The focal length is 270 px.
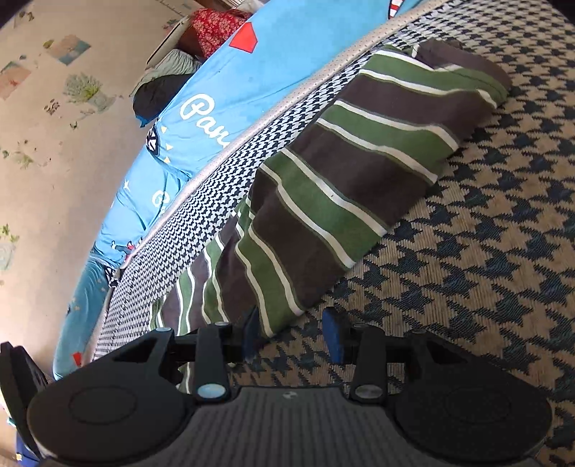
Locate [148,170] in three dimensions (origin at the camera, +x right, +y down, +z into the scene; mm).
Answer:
(-365, -205, 608)

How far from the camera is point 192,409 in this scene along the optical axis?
1.94 inches

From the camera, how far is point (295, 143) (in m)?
0.26

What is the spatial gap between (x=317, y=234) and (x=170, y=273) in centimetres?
37.6

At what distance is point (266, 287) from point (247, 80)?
0.40 meters

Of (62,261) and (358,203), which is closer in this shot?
(358,203)

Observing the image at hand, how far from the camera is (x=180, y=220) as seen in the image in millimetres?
556

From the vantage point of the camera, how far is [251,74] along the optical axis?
0.41 metres

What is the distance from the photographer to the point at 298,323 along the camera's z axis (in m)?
0.18

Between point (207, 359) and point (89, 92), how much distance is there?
7.213 ft

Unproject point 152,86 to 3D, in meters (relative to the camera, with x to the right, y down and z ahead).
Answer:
(-0.833, -0.993, 1.247)

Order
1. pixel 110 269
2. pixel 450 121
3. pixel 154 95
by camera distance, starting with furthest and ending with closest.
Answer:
pixel 154 95 > pixel 110 269 > pixel 450 121

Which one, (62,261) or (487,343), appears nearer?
(487,343)

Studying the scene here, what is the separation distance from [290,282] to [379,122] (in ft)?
0.50

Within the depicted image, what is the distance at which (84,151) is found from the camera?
1267 mm

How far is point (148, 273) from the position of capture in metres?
0.59

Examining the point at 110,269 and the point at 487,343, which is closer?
the point at 487,343

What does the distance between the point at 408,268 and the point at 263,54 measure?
43.7cm

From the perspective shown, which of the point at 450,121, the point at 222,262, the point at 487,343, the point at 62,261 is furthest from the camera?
the point at 62,261

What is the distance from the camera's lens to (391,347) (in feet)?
0.27

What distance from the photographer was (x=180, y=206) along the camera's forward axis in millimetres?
631

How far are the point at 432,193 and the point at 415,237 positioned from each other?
1.30 inches

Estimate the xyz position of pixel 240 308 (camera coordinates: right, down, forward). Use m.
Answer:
(-0.043, 0.053, 0.233)
